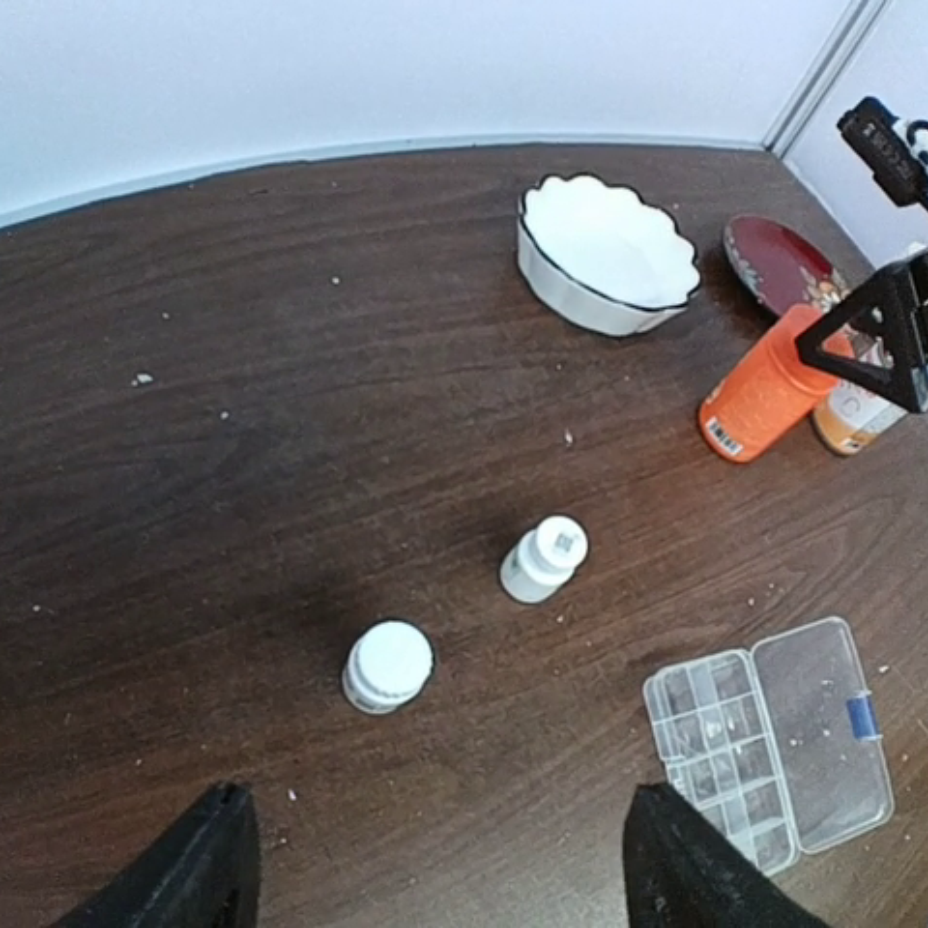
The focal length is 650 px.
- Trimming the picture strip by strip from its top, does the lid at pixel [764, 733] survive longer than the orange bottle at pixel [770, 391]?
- Yes
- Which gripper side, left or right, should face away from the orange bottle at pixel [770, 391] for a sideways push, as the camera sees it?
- Left
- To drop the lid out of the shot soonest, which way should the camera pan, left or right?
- Left
